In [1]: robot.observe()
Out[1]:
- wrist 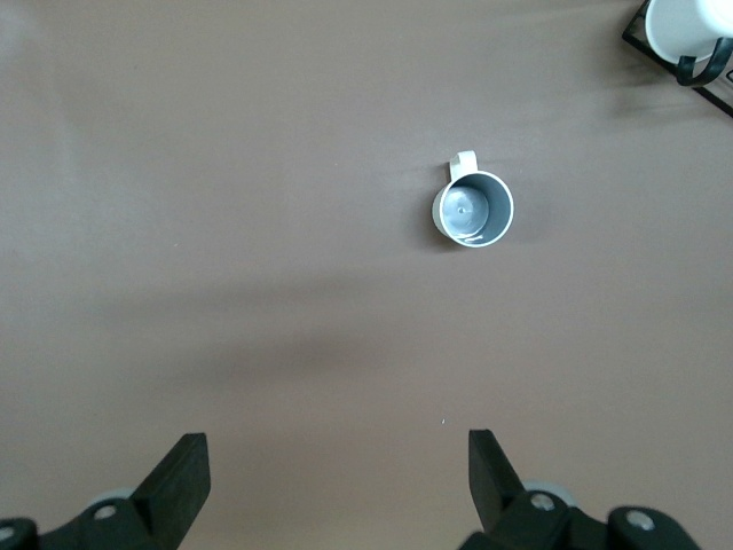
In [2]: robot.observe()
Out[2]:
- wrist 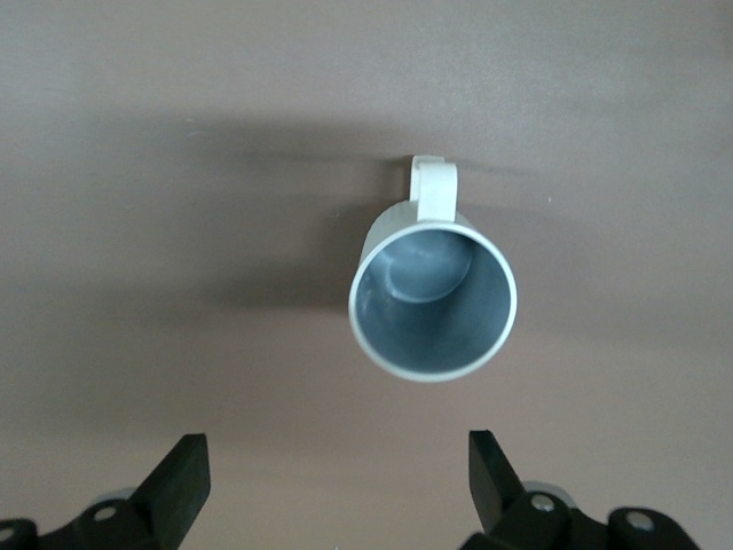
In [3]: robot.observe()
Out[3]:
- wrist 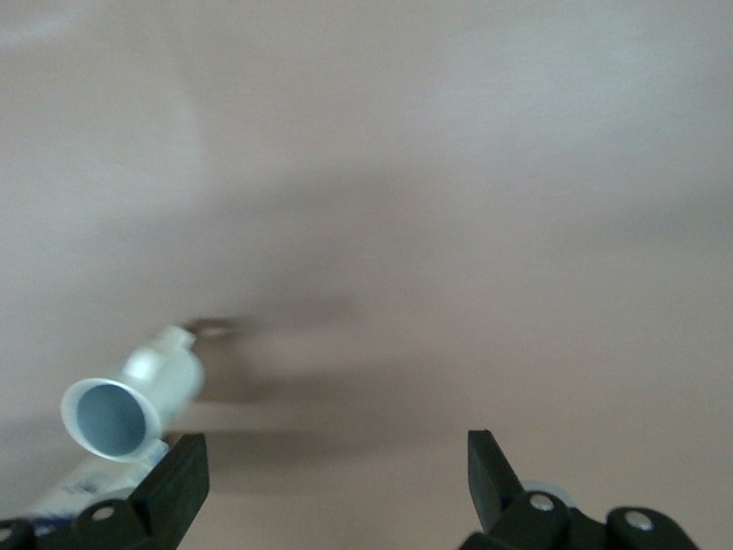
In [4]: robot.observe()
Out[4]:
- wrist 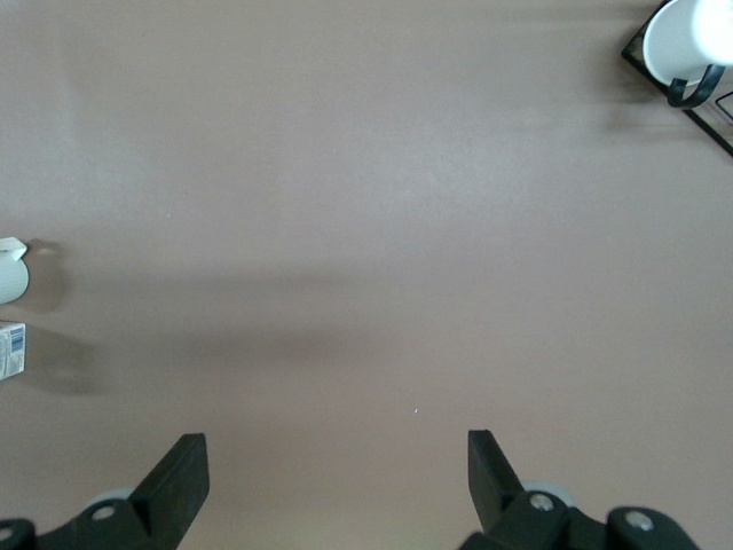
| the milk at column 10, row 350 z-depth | 61.1 centimeters |
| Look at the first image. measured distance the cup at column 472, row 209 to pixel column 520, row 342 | 19.4 centimeters |
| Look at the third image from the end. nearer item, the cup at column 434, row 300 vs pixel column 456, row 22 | pixel column 456, row 22 |
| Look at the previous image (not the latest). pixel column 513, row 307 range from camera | 42.5 centimeters |
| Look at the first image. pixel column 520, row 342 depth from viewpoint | 60.7 centimeters |
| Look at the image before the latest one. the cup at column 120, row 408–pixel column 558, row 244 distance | 43.4 centimeters |
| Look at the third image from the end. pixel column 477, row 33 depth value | 26.8 centimeters |
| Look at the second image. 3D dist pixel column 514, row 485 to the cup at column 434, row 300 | 20.8 centimeters |
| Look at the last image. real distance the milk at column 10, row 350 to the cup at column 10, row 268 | 11.5 centimeters |
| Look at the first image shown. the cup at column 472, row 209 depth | 57.9 centimeters |
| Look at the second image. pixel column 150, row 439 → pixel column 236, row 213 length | 21.7 centimeters |
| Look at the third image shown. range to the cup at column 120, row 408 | 41.3 centimeters |
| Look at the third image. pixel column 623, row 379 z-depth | 43.5 centimeters |
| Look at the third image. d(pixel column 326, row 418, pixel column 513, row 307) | 23.1 centimeters |
